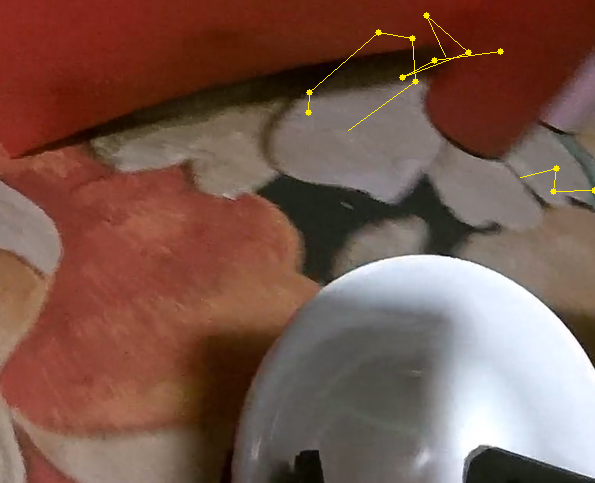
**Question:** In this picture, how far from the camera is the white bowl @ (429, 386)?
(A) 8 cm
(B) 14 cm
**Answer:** B

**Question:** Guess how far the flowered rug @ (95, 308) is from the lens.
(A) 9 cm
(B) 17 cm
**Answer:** B

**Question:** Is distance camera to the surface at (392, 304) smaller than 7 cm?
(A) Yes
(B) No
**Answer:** B

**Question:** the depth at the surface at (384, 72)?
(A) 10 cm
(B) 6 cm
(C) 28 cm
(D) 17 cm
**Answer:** C

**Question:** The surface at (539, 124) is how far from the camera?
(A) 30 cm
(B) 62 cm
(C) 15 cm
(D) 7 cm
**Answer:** A

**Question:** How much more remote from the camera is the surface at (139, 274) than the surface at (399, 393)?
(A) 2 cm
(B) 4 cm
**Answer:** B

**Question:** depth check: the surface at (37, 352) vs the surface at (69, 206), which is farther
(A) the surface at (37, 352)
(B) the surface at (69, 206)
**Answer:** B

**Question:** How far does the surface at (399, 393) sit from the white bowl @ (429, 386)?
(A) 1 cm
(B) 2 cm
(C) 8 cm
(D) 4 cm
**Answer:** A

